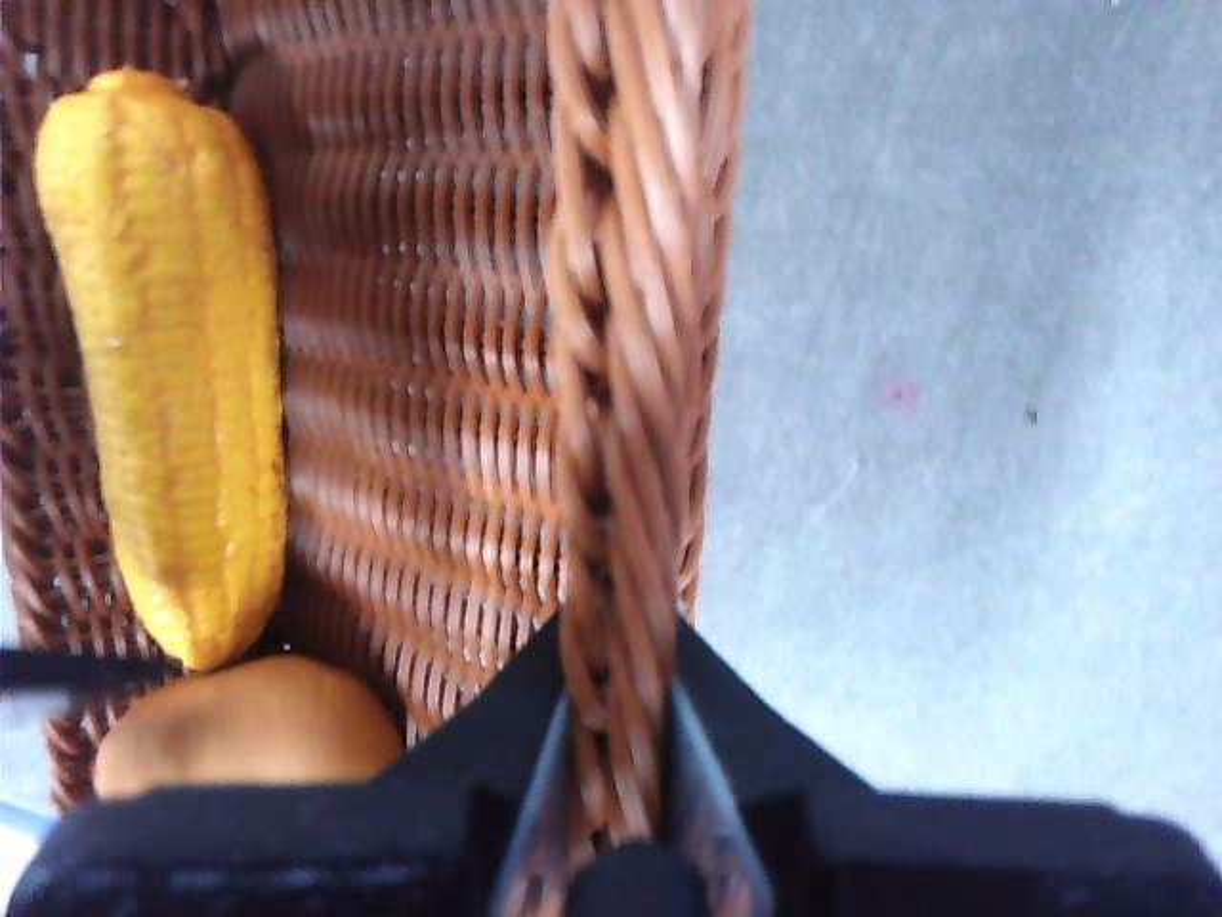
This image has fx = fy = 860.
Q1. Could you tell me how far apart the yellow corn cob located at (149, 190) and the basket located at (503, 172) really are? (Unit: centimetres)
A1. 7.6cm.

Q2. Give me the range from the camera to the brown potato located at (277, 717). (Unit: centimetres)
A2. 19.8cm.

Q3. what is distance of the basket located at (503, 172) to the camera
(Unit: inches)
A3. 6.7in.

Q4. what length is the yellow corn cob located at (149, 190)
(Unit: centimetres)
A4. 13.5cm.

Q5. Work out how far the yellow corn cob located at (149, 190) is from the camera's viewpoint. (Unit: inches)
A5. 7.1in.

